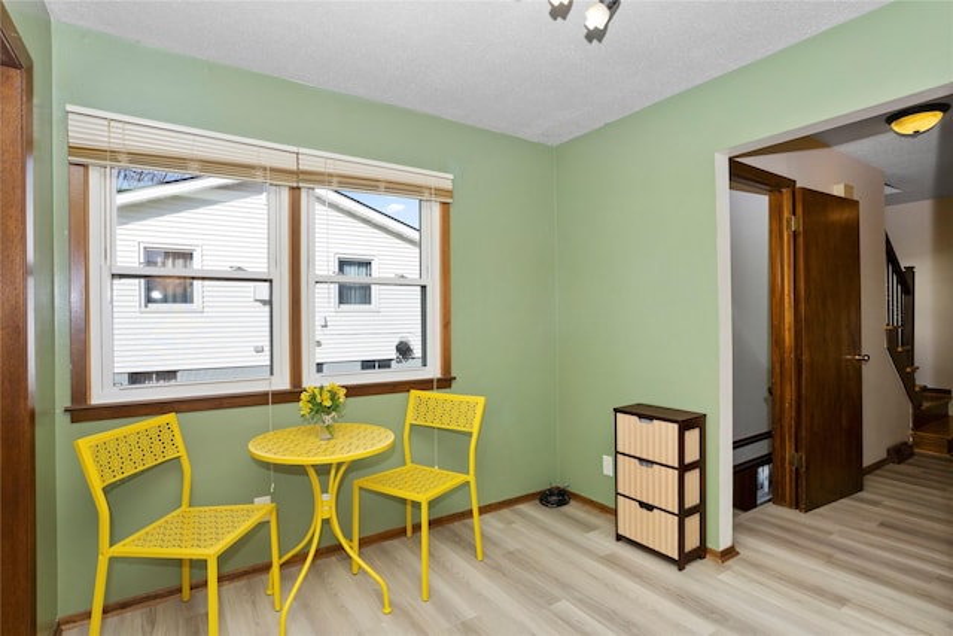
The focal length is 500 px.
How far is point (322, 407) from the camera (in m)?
2.391
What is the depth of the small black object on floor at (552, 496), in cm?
352.5
